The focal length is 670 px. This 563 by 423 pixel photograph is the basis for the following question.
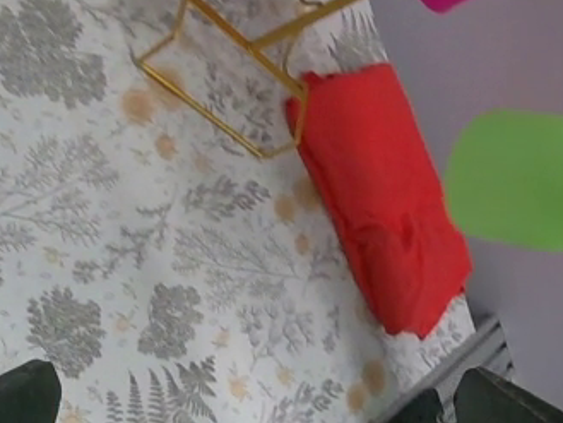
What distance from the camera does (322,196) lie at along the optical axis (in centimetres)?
69.3

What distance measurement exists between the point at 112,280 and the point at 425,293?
386 millimetres

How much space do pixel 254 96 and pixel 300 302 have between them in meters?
0.203

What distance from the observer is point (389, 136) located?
766mm

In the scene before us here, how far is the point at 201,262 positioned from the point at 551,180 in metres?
0.291

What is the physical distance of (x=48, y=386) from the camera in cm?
14.0

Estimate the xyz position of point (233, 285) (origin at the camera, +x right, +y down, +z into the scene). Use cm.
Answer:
(-4.2, 6.5, 57.6)

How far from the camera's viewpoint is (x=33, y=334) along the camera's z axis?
43.2 cm

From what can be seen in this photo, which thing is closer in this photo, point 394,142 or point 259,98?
point 259,98

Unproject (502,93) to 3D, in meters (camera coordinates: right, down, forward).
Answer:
(0.269, -0.142, 0.837)

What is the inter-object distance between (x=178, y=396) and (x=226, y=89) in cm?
28.7

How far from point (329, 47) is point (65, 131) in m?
0.375

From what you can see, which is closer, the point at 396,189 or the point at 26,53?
the point at 26,53

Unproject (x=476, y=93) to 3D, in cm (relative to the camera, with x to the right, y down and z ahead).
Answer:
(24.2, -14.5, 85.4)

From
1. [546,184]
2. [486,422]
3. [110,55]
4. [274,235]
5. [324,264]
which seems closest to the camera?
[486,422]

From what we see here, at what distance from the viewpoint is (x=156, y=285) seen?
517 mm

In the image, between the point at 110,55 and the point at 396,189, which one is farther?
the point at 396,189

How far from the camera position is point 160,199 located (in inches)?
21.34

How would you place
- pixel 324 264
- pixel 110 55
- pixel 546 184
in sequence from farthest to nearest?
pixel 324 264 → pixel 110 55 → pixel 546 184

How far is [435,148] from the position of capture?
0.903m

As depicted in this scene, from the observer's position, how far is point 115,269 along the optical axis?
493 mm

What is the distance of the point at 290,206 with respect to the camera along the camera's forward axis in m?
0.657

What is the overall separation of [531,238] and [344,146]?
340mm
